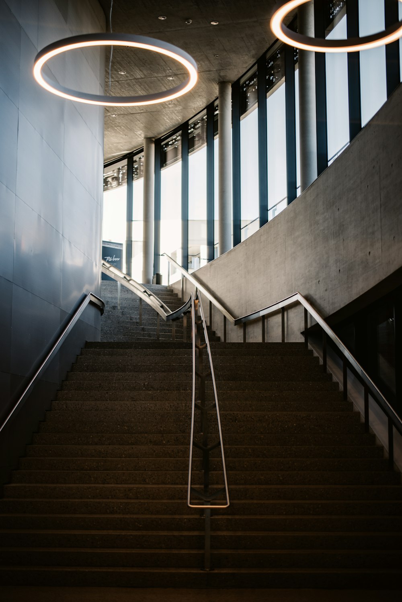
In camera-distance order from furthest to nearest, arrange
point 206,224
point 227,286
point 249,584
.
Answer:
point 206,224 → point 227,286 → point 249,584

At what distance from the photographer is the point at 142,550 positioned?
521 cm

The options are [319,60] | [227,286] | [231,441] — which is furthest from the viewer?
[227,286]

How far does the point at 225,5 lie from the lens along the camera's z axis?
1223 centimetres

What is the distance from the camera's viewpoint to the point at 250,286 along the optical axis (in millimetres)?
12523

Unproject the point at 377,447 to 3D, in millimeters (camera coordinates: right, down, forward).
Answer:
(1905, 1585, 6637)

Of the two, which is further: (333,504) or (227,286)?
(227,286)

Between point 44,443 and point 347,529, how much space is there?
11.5 ft

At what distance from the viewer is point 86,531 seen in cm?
544

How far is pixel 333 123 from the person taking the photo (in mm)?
11023

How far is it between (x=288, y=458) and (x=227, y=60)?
10.9m

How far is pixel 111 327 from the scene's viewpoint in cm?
1252

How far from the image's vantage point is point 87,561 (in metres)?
5.11

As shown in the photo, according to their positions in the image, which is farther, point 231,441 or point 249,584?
point 231,441

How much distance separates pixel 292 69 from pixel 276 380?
779 cm

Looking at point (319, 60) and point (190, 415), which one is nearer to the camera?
point (190, 415)

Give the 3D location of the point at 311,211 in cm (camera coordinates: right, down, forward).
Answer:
(177, -144, 984)

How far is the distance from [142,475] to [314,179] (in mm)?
6479

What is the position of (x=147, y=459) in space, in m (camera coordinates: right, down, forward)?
(-0.56, 1.66, 6.43)

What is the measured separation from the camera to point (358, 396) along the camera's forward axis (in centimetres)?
766

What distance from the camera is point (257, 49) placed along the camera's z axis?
14117mm

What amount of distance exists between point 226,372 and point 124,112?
11.6 m

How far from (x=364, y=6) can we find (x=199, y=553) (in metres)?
8.66
